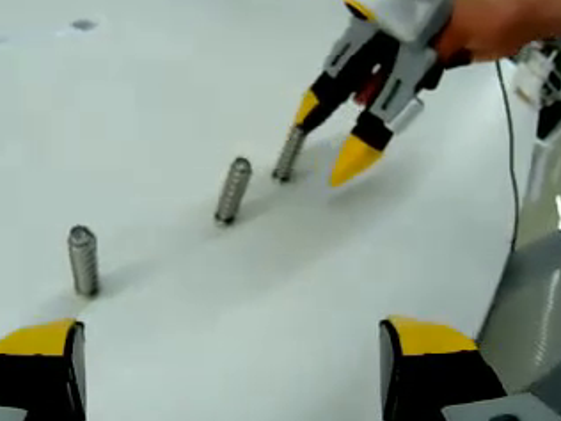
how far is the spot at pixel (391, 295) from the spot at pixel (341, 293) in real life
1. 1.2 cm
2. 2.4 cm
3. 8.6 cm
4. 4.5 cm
4
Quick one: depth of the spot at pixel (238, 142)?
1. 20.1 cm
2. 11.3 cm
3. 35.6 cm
3
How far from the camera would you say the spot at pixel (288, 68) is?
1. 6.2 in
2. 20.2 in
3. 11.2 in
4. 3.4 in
2
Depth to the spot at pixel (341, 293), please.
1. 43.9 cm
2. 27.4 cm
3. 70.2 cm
2
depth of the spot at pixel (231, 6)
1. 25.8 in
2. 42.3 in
1
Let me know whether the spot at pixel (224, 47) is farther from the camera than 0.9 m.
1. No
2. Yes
1
